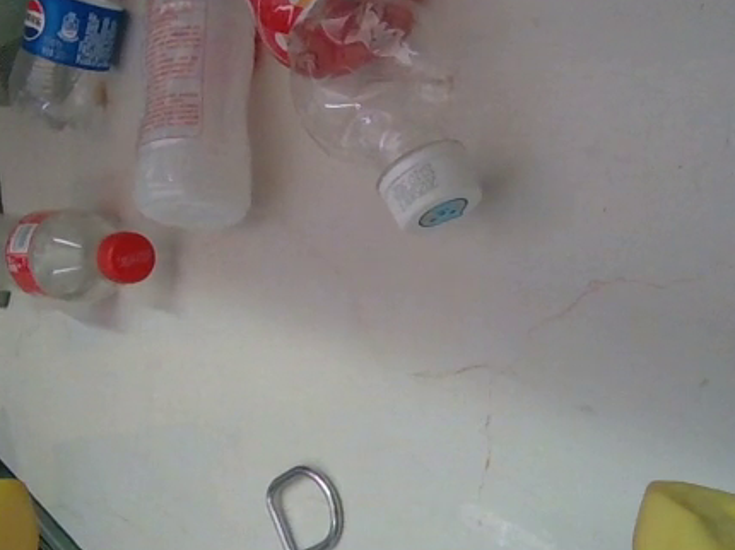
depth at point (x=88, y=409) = 0.490 meters
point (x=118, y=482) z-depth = 0.455 meters
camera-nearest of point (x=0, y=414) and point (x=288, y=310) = Point (x=288, y=310)
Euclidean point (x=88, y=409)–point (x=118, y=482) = 0.067 meters
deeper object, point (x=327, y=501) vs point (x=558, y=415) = Point (x=327, y=501)
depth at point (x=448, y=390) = 0.257 meters
